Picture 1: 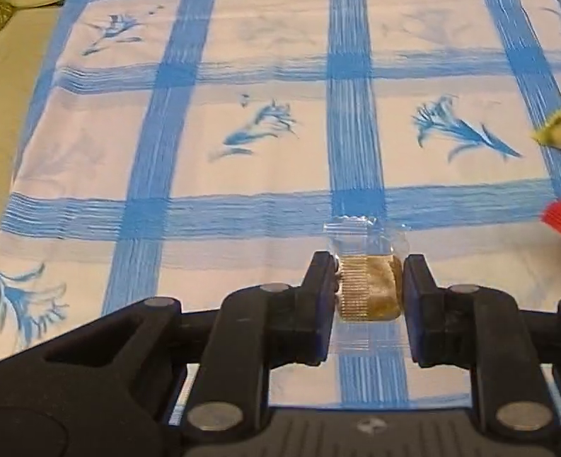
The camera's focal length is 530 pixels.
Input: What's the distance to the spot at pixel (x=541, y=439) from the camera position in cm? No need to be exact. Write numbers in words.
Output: Six centimetres
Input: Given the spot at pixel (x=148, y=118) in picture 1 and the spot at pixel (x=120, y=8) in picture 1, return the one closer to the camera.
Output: The spot at pixel (x=148, y=118) in picture 1
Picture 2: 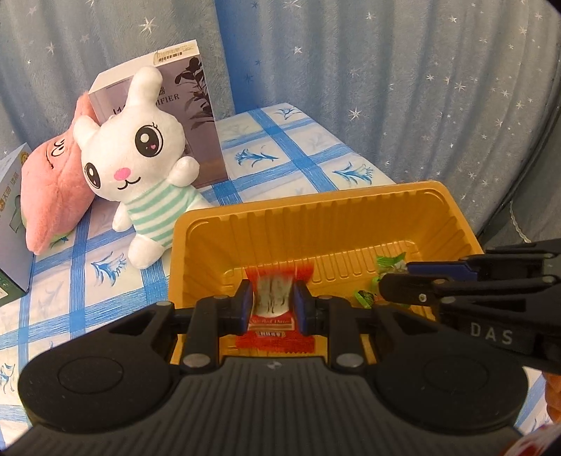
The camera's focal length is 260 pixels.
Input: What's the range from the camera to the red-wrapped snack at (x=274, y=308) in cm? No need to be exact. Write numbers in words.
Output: Thirteen centimetres
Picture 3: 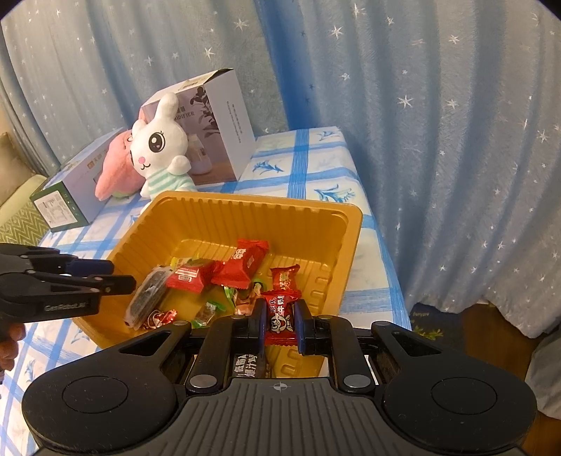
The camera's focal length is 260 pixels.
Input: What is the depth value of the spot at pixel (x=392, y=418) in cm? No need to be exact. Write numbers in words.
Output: Four centimetres
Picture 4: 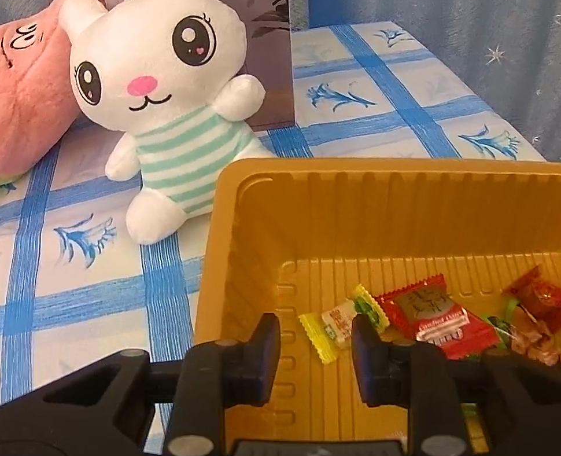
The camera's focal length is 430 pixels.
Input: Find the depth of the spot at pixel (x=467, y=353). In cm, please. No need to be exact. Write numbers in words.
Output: Twenty centimetres
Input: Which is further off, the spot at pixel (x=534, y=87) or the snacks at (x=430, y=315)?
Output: The spot at pixel (x=534, y=87)
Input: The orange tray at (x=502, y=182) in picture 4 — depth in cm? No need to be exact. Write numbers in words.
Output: Twenty-three centimetres
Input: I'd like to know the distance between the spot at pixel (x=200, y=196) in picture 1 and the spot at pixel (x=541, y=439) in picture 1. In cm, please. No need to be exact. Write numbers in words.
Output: Twenty-five centimetres
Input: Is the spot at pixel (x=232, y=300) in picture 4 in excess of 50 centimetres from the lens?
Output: No
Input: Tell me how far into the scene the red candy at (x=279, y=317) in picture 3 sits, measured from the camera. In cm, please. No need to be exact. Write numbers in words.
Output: Thirteen centimetres
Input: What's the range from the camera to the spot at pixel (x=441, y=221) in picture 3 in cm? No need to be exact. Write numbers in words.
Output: Fifty-six centimetres
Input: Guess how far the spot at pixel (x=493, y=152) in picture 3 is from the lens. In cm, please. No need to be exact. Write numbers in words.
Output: Forty-three centimetres
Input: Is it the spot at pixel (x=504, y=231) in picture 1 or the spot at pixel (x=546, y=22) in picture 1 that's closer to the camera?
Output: The spot at pixel (x=504, y=231) in picture 1
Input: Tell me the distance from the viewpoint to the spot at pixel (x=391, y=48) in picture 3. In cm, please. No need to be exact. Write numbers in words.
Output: Thirty-six centimetres
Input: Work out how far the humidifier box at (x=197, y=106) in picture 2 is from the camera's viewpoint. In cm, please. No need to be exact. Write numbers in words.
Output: Twenty-seven centimetres
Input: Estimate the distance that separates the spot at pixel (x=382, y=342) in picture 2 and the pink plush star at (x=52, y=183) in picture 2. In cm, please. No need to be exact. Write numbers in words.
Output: Thirty-nine centimetres
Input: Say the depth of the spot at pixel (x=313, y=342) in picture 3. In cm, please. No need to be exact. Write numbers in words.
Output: Nine centimetres
